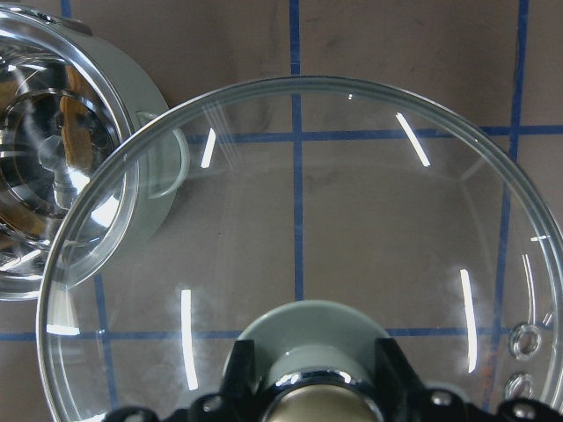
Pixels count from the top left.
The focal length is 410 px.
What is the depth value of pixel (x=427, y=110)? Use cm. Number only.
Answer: 18.6
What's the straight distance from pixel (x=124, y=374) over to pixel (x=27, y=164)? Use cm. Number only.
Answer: 24.2
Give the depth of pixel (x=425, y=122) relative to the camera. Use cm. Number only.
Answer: 19.2
